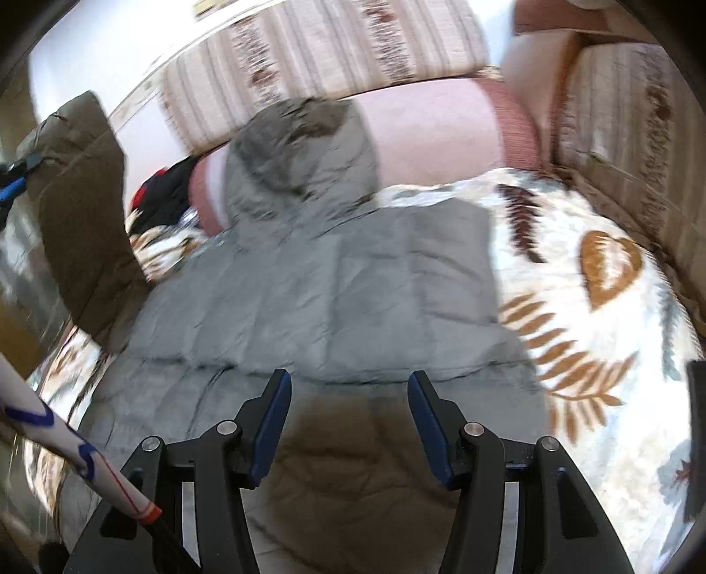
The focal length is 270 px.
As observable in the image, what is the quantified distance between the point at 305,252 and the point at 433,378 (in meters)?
0.181

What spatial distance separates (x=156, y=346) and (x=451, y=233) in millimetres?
337

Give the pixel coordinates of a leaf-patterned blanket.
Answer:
(591, 309)

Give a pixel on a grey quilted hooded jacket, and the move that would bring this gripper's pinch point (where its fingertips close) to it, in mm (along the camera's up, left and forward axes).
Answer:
(336, 283), offset (55, 12, 99)

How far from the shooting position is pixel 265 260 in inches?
11.60

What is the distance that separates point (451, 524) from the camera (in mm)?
95

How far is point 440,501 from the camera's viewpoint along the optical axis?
0.352ft

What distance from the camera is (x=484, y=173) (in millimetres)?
395

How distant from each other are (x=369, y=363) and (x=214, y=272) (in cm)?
24.2

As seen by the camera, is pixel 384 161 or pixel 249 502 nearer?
pixel 249 502

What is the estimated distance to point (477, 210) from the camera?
0.712 ft

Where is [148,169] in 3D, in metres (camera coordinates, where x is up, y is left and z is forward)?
(0.511, 0.754, 0.713)

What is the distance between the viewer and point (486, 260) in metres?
0.190

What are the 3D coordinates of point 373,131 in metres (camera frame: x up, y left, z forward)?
(0.301, -0.044, 0.399)

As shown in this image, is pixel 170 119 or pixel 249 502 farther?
pixel 170 119

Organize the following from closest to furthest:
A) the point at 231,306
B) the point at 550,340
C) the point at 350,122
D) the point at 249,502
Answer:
the point at 249,502 < the point at 550,340 < the point at 231,306 < the point at 350,122

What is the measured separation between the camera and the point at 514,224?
29.1cm

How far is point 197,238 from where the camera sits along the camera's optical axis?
0.580 meters

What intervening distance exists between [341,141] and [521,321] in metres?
0.318

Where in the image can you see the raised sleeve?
[84, 212]
